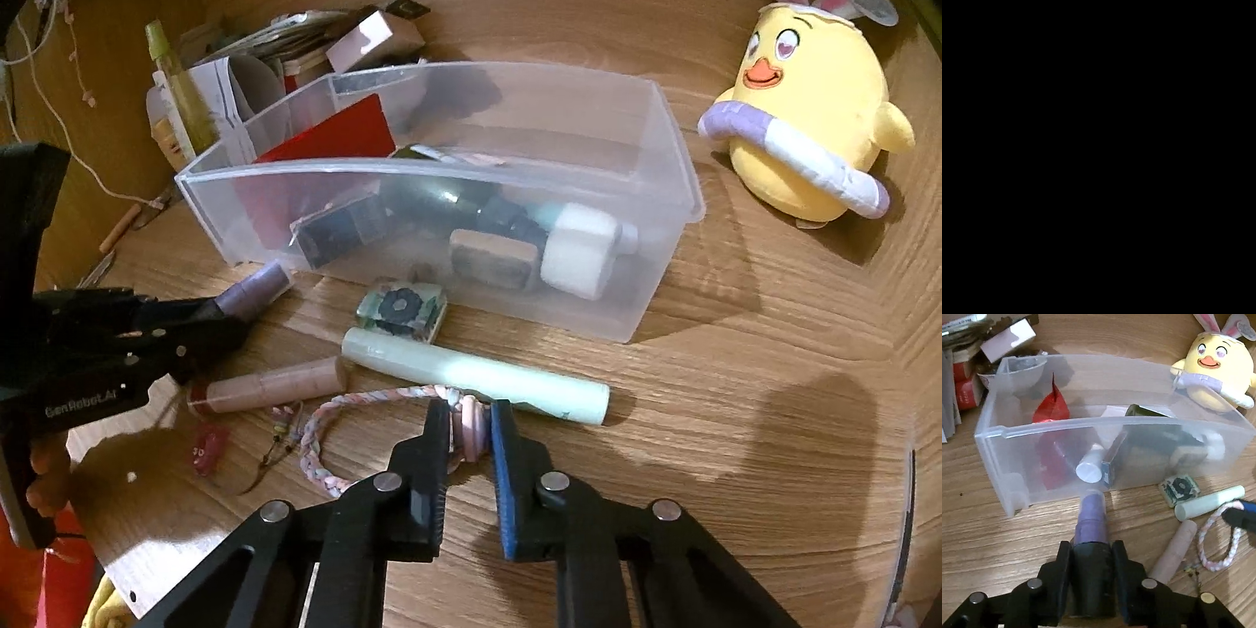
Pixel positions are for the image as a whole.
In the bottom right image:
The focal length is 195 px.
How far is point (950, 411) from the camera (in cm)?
17.7
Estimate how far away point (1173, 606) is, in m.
0.062
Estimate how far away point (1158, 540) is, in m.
0.146
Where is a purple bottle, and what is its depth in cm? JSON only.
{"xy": [1091, 519], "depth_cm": 13.0}
